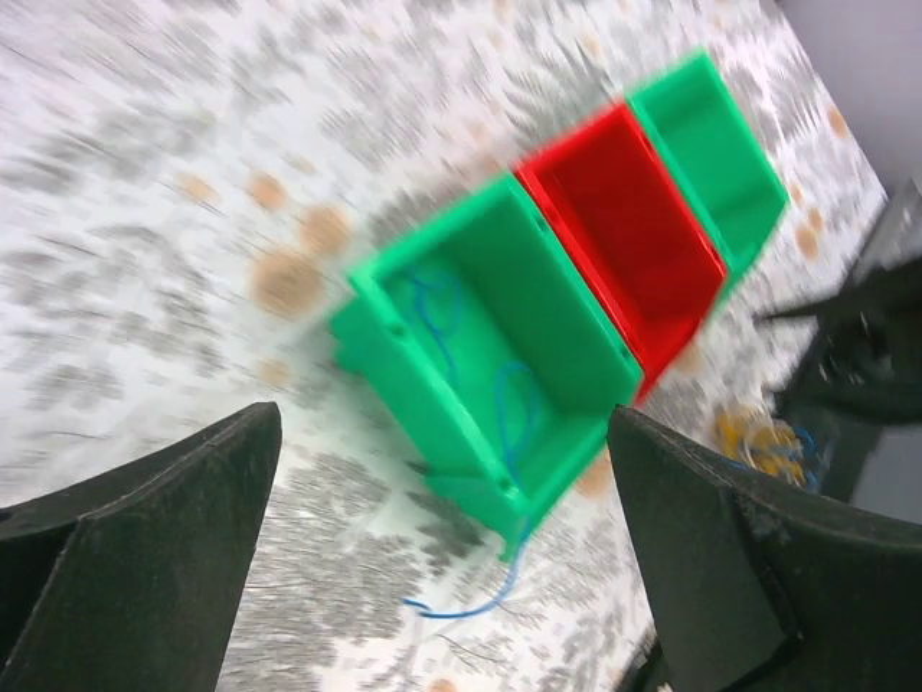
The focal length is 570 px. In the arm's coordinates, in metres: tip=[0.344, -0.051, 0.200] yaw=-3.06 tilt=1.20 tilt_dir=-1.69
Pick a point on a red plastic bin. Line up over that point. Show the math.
Red plastic bin: at (602, 188)
Going straight down, the gripper lands at: (289, 463)
Error right in the image ≈ 0.198 m
Error up in the image ≈ 0.203 m
Image right, in the arm's axes = (cos(yaw), sin(yaw)) = (cos(-3.06), sin(-3.06)) = (-0.997, -0.082)
Image up, in the arm's axes = (-sin(yaw), cos(yaw)) = (0.082, -0.997)
Move = error right · image right + error up · image up = 0.198 · (-0.997, -0.082) + 0.203 · (0.082, -0.997) = (-0.181, -0.219) m
New position = tip + move = (0.344, -0.051) + (-0.181, -0.219) = (0.163, -0.270) m
Distance to move = √((-0.181)² + (-0.219)²) = 0.284 m
Lined up already (within 0.02 m)? 0.284 ≥ 0.02, so no
